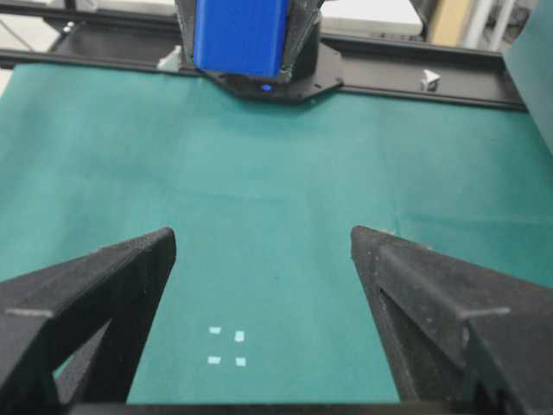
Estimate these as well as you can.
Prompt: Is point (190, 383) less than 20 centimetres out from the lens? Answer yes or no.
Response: no

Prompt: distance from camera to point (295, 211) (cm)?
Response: 57.0 centimetres

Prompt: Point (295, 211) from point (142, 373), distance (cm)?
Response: 22.9 centimetres

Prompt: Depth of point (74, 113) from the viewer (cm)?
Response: 65.1 centimetres

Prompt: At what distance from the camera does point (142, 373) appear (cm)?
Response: 41.7 centimetres

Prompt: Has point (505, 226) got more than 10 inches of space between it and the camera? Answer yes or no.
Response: yes

